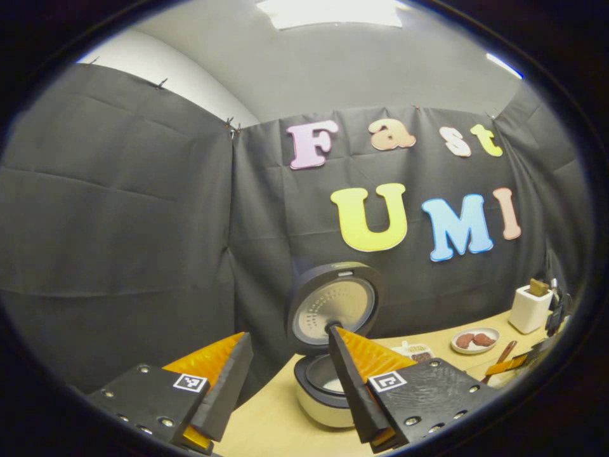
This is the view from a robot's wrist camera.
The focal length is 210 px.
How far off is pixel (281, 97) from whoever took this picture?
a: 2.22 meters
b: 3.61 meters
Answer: a
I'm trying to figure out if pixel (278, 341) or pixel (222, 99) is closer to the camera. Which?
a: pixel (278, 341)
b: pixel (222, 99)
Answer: a
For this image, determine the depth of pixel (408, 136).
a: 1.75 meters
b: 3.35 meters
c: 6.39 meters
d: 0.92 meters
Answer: d
